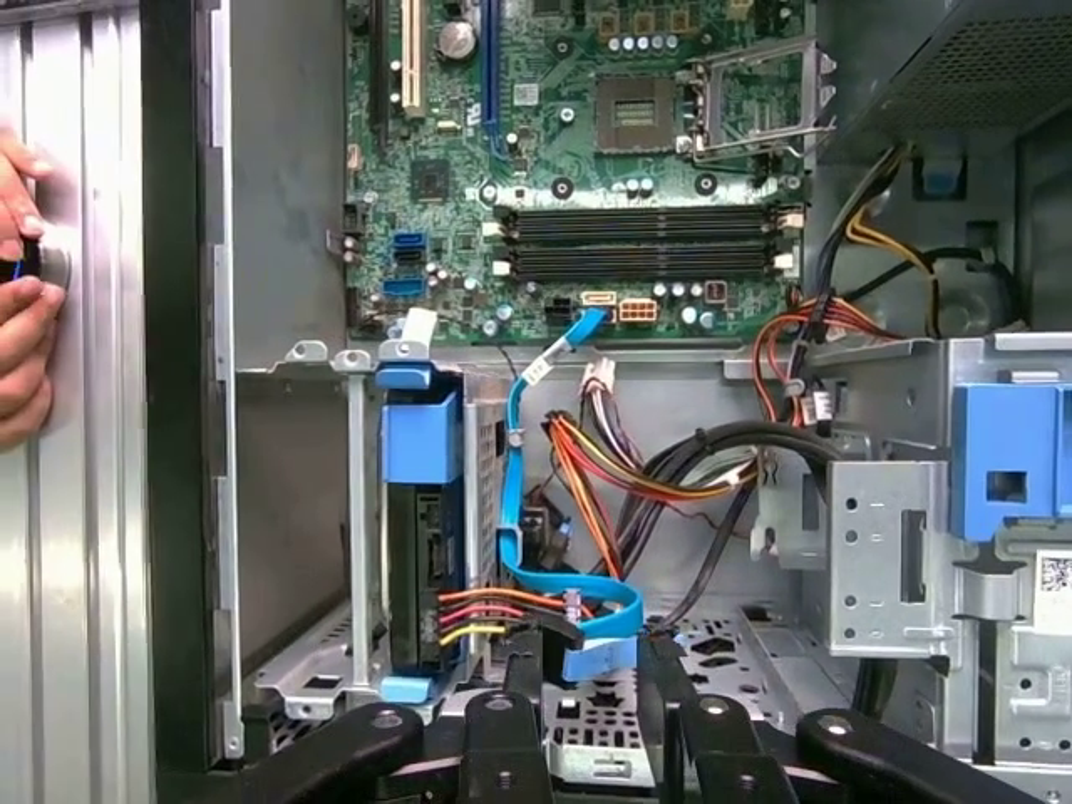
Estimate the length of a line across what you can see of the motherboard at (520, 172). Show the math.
Physical span ≈ 24.6 cm
Edges: (349, 172), (804, 172)
Span in pixels = 804 − 349 = 455 px
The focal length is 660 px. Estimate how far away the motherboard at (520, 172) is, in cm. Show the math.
Depth = focal length × physical span ÷ span in pixels = 660 × 24.6 ÷ 455 = 35.7 cm
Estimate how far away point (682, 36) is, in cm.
34.8
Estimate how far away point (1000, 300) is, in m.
0.34
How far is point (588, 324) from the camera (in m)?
0.32
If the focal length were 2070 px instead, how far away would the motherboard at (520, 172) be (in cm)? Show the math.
Depth = focal length × physical span ÷ span in pixels = 2070 × 24.6 ÷ 455 = 111.9 cm
